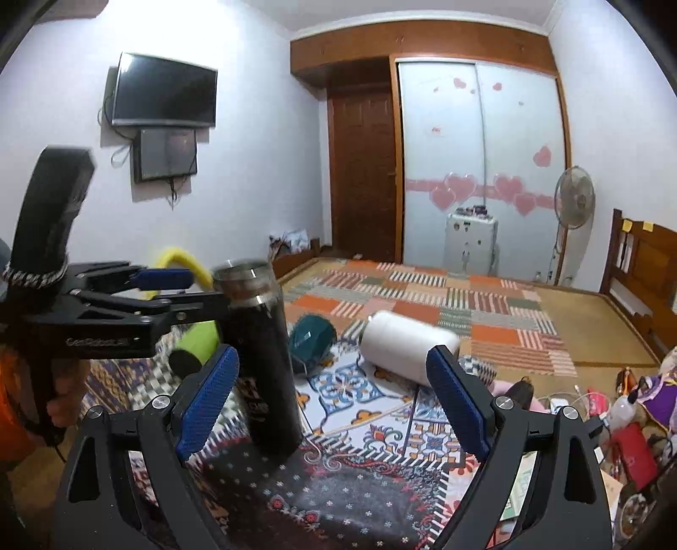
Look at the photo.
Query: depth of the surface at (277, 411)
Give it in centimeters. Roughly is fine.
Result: Maybe 22cm.
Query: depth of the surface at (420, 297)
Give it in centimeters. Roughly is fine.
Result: Maybe 106cm.
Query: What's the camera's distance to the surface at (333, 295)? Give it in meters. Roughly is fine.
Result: It's about 1.12m away.
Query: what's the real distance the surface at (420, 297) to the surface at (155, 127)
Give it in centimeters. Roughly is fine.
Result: Around 157cm.
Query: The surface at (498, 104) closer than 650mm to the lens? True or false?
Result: False.
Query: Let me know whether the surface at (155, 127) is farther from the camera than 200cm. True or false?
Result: False.
